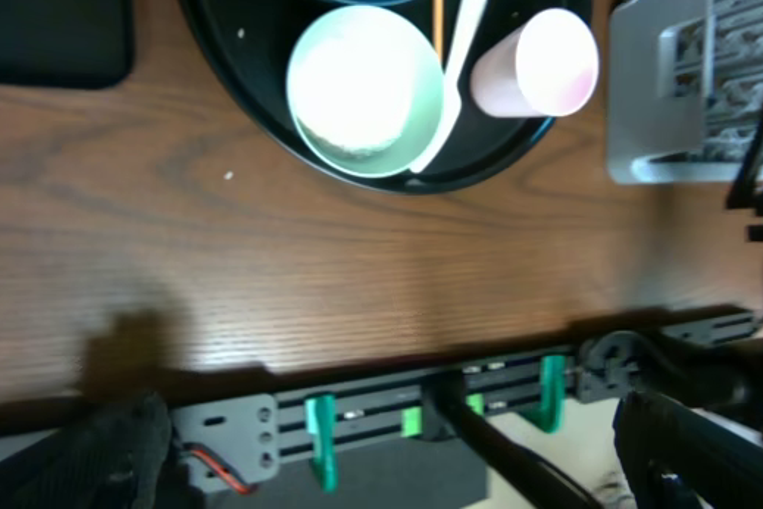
If only the white cup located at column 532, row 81 can be moved, which way, left or right, should it go in the camera image to line up with the gripper? Left
Pushing it toward the image centre, which direction does the white cup go: right or left? Left
